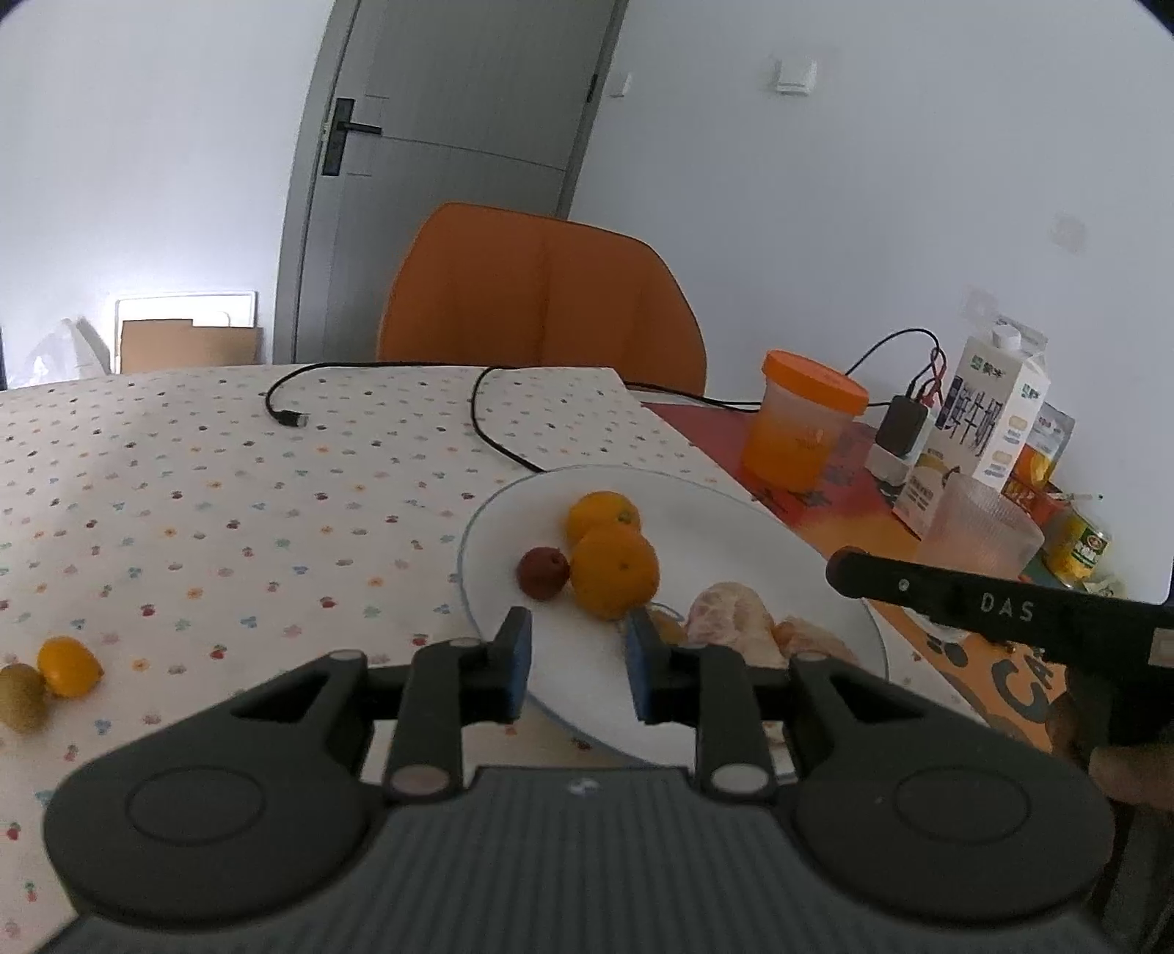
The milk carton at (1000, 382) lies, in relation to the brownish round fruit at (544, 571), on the right side of it in the image.
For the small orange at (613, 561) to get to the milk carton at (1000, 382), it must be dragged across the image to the right.
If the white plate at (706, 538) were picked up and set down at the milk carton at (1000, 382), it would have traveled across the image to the right.
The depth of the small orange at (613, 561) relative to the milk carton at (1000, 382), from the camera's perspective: closer.
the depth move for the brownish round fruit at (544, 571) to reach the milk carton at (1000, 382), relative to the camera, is farther
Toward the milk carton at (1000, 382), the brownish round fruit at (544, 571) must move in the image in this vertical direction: up.
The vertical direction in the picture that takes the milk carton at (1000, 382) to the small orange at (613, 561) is down.
